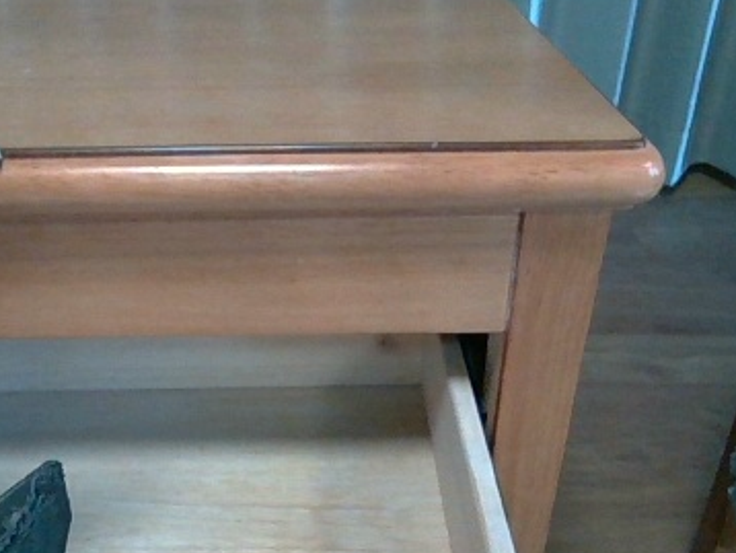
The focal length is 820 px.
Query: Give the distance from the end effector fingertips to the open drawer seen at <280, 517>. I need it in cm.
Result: 32.8 centimetres
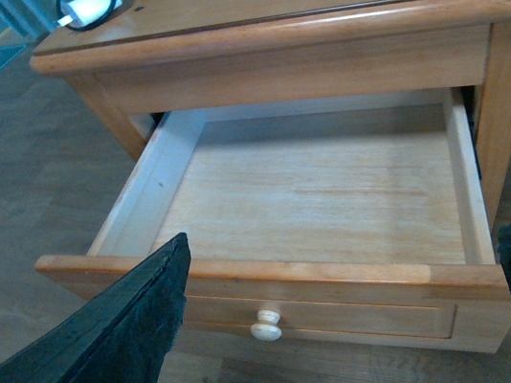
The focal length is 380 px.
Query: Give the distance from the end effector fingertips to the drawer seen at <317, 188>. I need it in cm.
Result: 33.0 centimetres
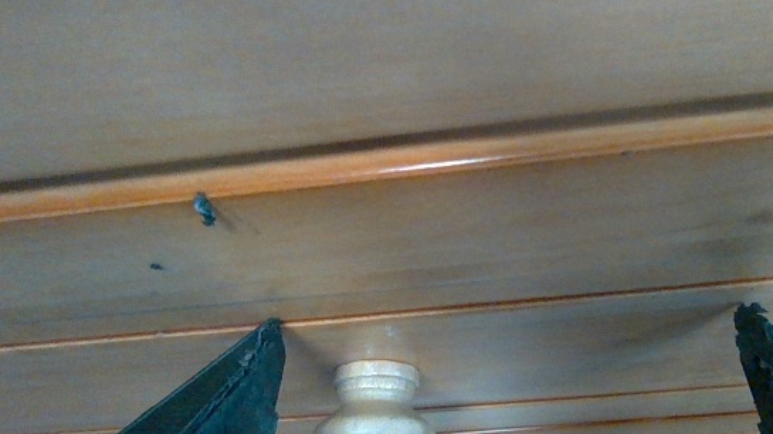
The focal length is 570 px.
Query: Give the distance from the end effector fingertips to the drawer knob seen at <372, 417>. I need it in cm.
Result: 3.0 centimetres
